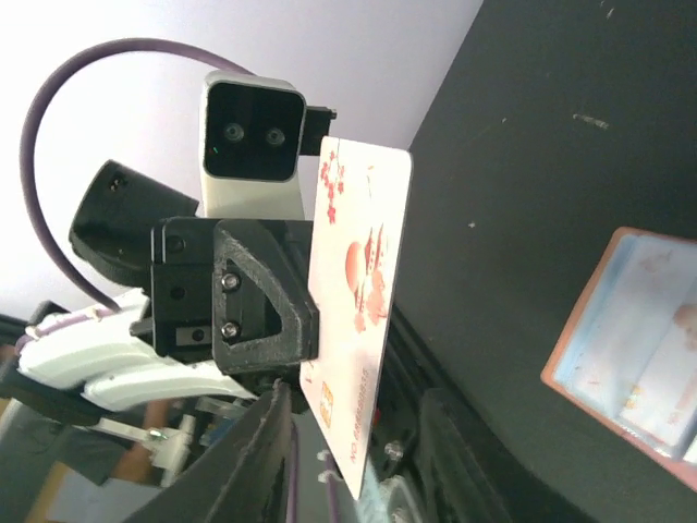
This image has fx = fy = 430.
Input: Which lies at the greater depth: the surface at (649, 272) or the surface at (590, 224)? Answer in a sentence.
Output: My answer is the surface at (590, 224).
Input: Is it the surface at (265, 65) or the surface at (394, 371) that's closer to the camera? Tell me briefly.
Output: The surface at (394, 371), it seems.
Input: Tell me the distance between the camera and the surface at (225, 460). Answer in a sentence.
Output: The depth is 2.5 inches.
Input: Can you tell how far the surface at (228, 356) is from the camera? Tell me briefly.
Output: Roughly 6.9 inches.
Input: The surface at (394, 371) is how far from the surface at (225, 460)? Tell me briefly.
Output: Estimated: 14.0 inches.
Input: Estimate how far from the lens the surface at (616, 247) is. Tell me briefly.
Output: Around 9.6 inches.
Input: What's the distance between the surface at (265, 65) and the surface at (616, 247)? Tell me briefly.
Output: ~20.9 inches
Input: How long would a straight line from the surface at (590, 224) to the surface at (649, 272) be? Answer in a sentence.
Output: It's about 2.8 inches.
